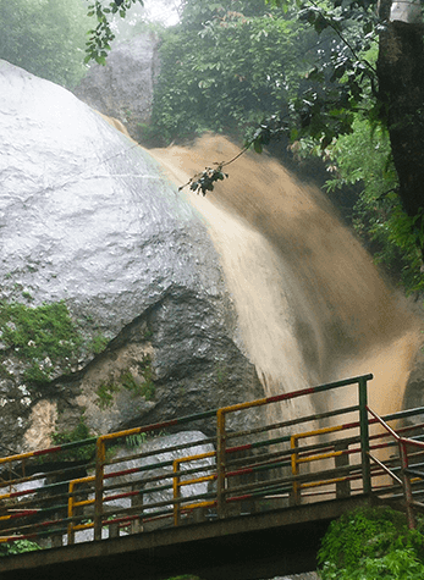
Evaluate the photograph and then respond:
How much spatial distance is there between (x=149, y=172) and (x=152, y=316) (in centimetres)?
457

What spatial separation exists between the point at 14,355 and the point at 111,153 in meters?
6.22

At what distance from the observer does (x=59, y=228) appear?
1663 cm

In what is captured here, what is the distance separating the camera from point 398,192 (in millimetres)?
8841

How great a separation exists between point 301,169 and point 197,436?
12.1m

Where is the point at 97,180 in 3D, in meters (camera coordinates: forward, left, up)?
(18.04, 2.34, 2.24)

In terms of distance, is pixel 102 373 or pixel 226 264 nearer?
pixel 102 373

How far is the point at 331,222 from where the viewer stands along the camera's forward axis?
23842 millimetres

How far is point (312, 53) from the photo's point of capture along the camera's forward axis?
79.6 ft

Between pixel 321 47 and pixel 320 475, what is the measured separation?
60.3 feet

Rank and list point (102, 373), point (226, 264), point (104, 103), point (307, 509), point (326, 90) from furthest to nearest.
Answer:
point (104, 103) > point (226, 264) > point (102, 373) > point (326, 90) > point (307, 509)

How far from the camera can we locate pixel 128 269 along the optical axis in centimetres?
1633

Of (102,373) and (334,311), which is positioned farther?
(334,311)

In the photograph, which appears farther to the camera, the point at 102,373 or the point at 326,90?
the point at 102,373

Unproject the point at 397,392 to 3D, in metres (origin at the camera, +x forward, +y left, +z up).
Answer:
(18.32, -3.83, -2.13)

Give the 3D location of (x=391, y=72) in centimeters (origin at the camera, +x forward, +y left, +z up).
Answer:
(882, -176, 213)

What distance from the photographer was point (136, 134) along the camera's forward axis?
2643cm

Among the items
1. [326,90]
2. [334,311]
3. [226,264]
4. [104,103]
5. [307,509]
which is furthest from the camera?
[104,103]

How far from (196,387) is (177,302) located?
1.68 meters

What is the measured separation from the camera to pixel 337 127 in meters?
9.31

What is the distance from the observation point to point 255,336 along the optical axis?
17419mm

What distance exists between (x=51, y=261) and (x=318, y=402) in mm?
6416

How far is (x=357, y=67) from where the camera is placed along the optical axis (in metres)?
9.18
